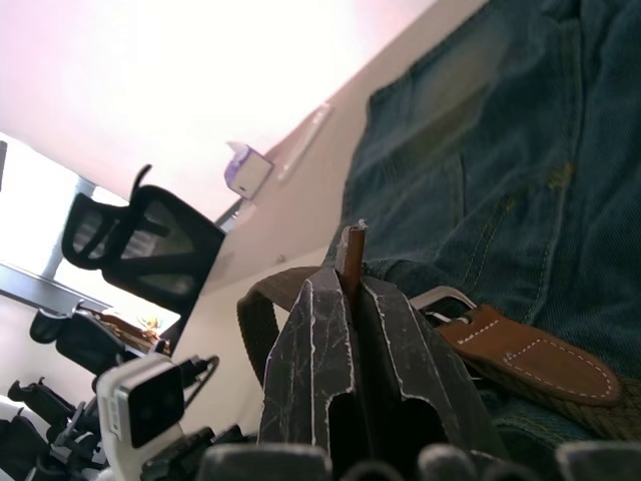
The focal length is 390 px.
**Question:** distance from camera to pixel (492,83)?
**Answer:** That's 32.5 cm.

**Question:** Compare pixel (430,121) with pixel (627,219): which one is closer to the camera?
**Answer:** Pixel (627,219) is closer.

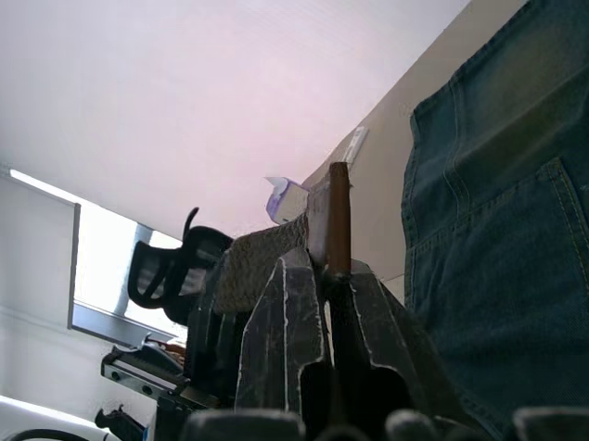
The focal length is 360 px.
**Question:** distance from camera to pixel (498,369)?
**Answer:** That's 21.3 cm.

**Question:** Compare pixel (466,371) with pixel (570,315): which one is closer to the camera?
**Answer:** Pixel (570,315) is closer.

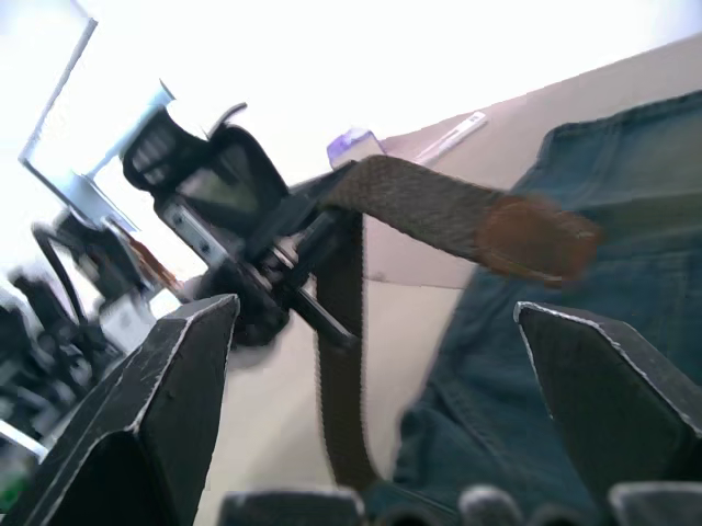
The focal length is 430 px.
**Question:** distance from camera to pixel (90,414)?
**Answer:** That's 6.1 cm.

**Question:** Compare pixel (479,424) with pixel (558,376): which one is closer to the camera?
**Answer:** Pixel (558,376) is closer.

